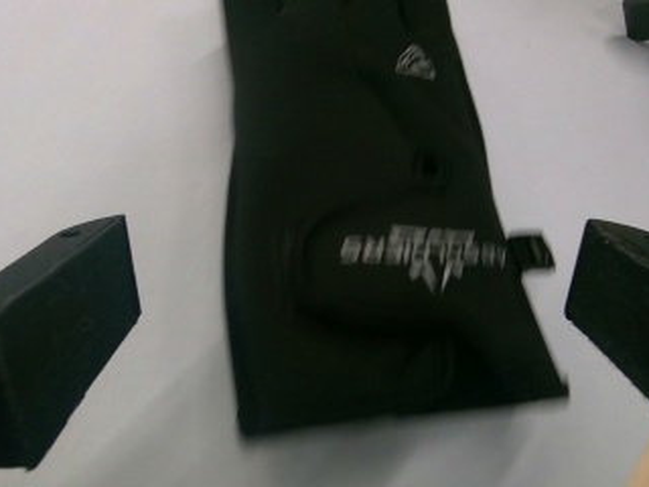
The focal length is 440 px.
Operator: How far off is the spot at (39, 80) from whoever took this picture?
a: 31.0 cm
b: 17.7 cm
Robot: b: 17.7 cm
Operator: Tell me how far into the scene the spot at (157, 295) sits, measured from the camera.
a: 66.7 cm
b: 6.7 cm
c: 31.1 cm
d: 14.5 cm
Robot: d: 14.5 cm
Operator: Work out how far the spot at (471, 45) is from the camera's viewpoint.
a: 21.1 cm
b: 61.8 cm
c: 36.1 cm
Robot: a: 21.1 cm
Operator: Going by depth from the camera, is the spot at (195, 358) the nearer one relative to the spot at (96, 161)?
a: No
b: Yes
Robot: b: Yes
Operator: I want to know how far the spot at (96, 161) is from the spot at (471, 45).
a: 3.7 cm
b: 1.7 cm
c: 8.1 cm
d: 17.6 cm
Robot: d: 17.6 cm
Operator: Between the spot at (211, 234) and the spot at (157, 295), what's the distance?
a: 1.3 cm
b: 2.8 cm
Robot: b: 2.8 cm
